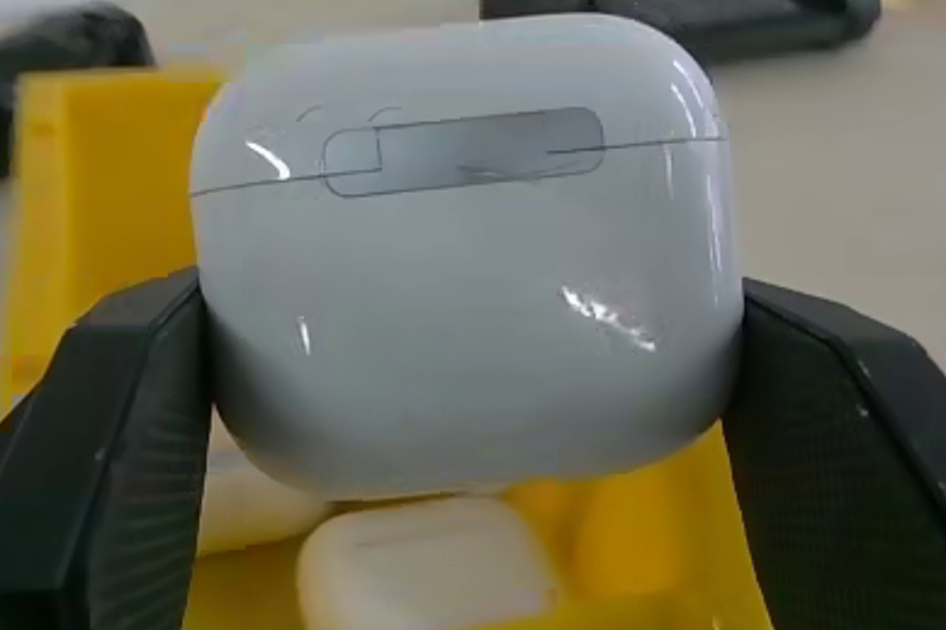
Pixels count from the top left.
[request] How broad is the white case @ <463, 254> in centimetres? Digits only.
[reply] 5.1
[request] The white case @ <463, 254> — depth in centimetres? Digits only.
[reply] 9.0
